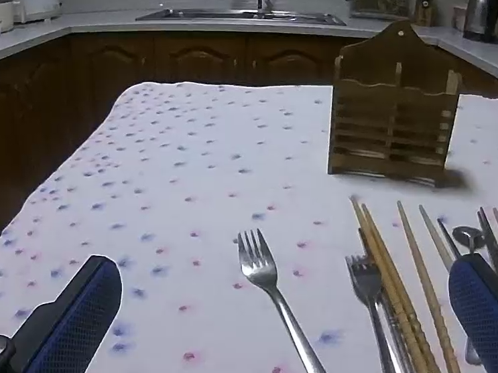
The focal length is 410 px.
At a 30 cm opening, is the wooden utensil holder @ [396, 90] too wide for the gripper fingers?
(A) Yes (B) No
B
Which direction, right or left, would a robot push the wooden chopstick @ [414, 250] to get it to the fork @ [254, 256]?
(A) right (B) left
B
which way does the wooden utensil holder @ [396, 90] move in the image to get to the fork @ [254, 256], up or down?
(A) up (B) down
B
